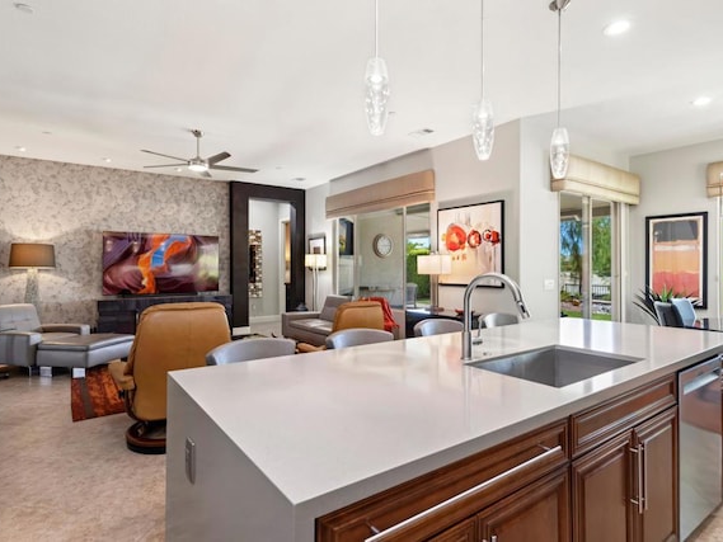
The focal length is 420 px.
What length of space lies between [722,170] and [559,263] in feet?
7.51

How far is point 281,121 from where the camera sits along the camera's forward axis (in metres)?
4.70

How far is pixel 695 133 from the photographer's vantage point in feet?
16.3

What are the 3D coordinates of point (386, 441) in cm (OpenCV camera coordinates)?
(6, 39, 96)

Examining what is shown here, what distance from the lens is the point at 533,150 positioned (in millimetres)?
4642

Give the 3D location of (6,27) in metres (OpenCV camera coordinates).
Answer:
(-2.39, -1.65, 2.88)

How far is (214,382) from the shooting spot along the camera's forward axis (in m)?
1.49

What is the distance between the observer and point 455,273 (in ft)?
17.3

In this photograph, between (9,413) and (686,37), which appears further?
(9,413)

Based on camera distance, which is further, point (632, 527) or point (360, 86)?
point (360, 86)

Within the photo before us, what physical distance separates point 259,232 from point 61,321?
4319 mm

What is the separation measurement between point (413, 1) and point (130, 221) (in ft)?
21.1

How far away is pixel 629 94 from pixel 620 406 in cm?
353

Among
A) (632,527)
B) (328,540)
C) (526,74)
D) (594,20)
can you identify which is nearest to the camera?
(328,540)

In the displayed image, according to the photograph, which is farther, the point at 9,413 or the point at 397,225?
the point at 397,225

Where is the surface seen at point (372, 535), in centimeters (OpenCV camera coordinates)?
(2, 51, 82)

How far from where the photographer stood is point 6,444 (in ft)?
10.0

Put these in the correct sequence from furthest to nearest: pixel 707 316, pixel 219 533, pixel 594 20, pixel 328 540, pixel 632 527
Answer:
pixel 707 316 > pixel 594 20 > pixel 632 527 > pixel 219 533 > pixel 328 540

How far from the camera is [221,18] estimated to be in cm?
277

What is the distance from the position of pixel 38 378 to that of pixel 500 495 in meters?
5.60

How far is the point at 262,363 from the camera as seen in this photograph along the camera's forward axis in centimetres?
177

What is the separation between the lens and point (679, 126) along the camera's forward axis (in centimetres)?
473

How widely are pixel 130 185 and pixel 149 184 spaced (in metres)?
0.30
